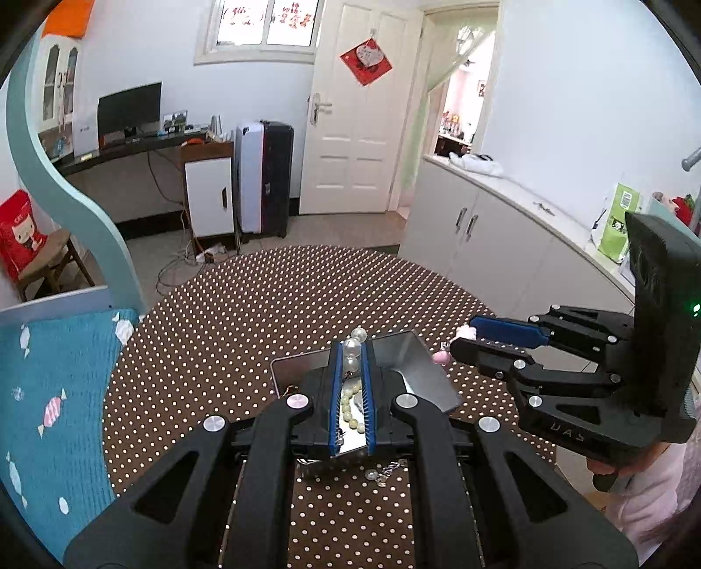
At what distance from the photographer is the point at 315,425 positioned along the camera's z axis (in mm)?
71

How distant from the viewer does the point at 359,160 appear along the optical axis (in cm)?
209.2

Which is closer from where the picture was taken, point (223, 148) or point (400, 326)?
point (400, 326)

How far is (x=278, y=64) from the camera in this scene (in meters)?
1.419

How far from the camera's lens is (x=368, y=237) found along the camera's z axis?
82.27 inches

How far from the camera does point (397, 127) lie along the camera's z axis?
199.8 cm

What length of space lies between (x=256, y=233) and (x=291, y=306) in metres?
1.592

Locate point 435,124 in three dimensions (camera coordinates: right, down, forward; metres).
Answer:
(0.811, -1.509, 2.175)

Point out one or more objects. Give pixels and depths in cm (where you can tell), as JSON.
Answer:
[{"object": "open metal tin", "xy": [421, 363], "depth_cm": 25.6}, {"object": "teal bed", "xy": [57, 385]}, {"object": "clip", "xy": [465, 334], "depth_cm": 16.9}]

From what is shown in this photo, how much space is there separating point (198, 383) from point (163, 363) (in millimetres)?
57

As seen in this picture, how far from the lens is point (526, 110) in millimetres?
1015

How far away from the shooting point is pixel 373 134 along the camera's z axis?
6.468ft

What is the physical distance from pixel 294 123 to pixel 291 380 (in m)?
2.034

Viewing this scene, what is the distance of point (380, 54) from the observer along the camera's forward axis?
1515 mm

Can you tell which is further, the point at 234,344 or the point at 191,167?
the point at 191,167

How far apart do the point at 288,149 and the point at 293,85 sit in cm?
64.0

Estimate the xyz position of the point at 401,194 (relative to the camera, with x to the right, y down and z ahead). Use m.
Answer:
(0.480, -0.848, 2.467)

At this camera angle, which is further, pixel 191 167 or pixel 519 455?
pixel 191 167
